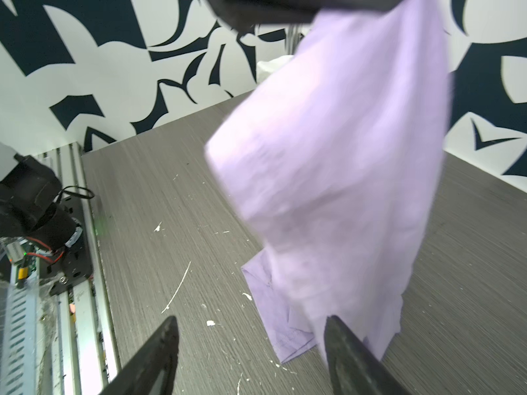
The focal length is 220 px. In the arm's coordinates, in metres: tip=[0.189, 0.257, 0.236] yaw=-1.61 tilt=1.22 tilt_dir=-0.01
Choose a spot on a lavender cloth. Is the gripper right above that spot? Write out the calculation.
Lavender cloth: pixel (325, 152)
Going straight down, the gripper lands at: (267, 383)
Offset right in the picture ≈ 0.032 m
Offset up in the picture ≈ 0.041 m
Picture right, in the arm's axes = (cos(yaw), sin(yaw)) = (cos(-1.61), sin(-1.61)) = (-0.039, -0.999)
Picture up, in the arm's axes = (-sin(yaw), cos(yaw)) = (0.999, -0.039)
Move = offset right × picture right + offset up × picture up = 0.032 × (-0.039, -0.999) + 0.041 × (0.999, -0.039) = (0.040, -0.034) m
Target = tip + move = (0.189, 0.257) + (0.040, -0.034) = (0.229, 0.223) m
Distance to move = √(0.040² + (-0.034)²) = 0.052 m
Lined up (within 0.02 m)? 0.052 ≥ 0.02, so no
